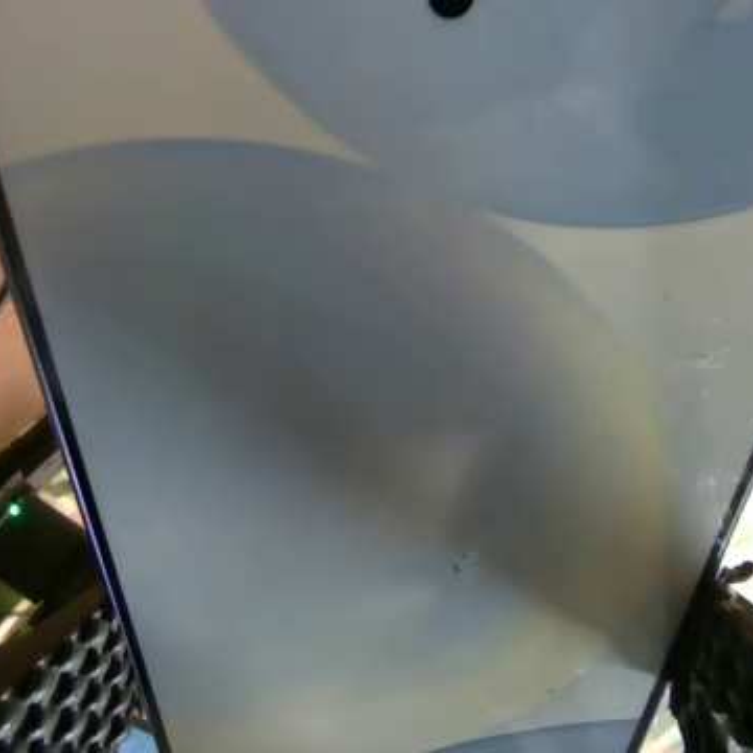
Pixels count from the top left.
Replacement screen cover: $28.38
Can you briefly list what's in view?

Phone-like panel, small green light, black textured pieces, brownish surface

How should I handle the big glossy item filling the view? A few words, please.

Hold by the edges, avoid scratching

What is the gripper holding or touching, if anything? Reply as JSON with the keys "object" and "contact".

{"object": "possibly the flat, phone-like panel", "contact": "unclear"}

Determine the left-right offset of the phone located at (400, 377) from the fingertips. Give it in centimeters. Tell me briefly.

0.3 centimetres to the right or so.

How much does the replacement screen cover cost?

The replacement screen cover costs $28.38.

